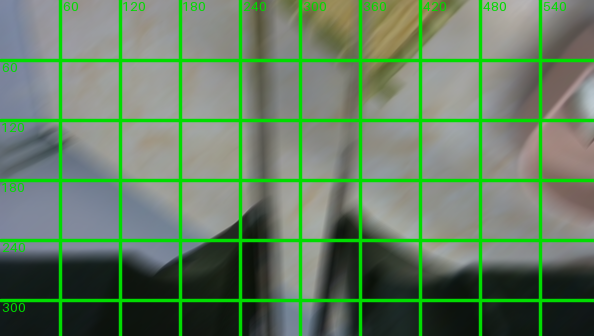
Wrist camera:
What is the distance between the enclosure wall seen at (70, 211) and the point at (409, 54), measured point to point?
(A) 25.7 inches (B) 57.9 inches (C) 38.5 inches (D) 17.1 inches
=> D
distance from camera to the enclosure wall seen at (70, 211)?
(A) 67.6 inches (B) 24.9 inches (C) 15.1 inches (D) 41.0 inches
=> C
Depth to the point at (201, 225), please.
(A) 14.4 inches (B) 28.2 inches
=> A
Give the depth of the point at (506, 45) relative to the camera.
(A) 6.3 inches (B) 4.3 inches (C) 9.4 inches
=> A
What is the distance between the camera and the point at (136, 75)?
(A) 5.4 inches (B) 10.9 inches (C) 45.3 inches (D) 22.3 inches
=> B
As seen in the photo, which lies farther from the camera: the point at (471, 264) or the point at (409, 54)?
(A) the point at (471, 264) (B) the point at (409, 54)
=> A
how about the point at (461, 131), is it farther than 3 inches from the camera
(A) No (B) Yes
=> B
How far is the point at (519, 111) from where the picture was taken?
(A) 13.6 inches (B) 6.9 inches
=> B
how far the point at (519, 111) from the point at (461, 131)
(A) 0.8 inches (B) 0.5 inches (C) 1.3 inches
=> C
